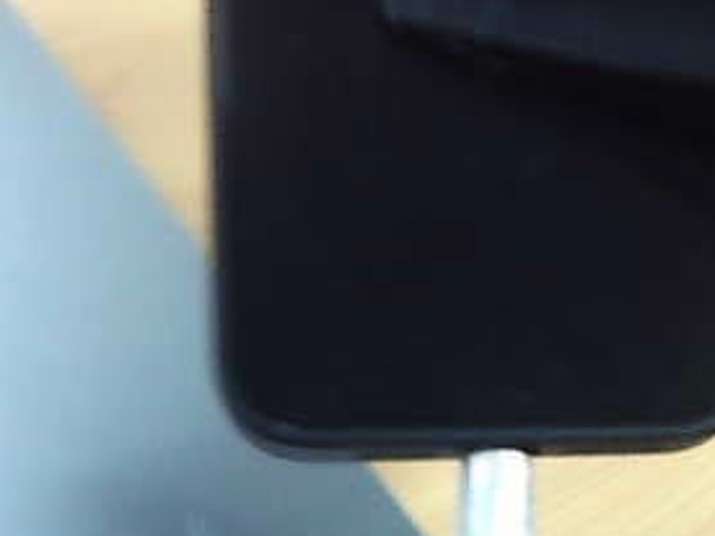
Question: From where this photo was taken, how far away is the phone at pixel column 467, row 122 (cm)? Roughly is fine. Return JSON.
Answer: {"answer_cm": 18}

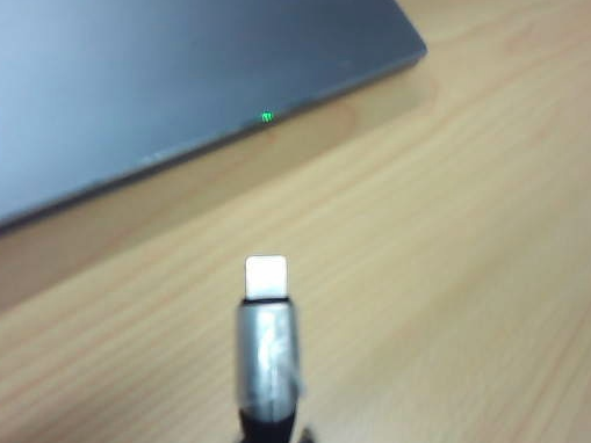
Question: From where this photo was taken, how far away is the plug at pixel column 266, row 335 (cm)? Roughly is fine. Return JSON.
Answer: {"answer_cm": 8}

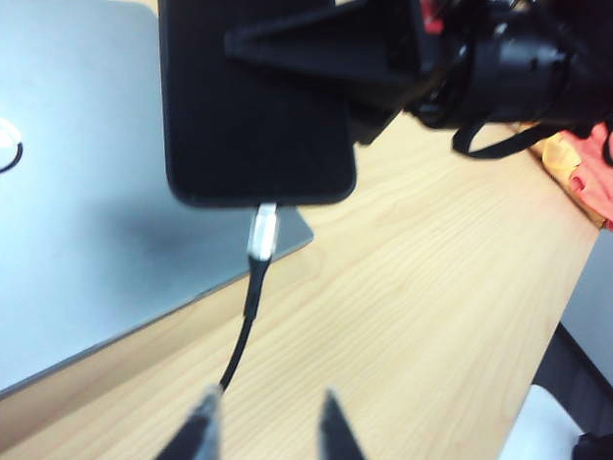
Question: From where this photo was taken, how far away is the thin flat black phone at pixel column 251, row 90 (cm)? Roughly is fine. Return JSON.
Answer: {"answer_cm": 19}

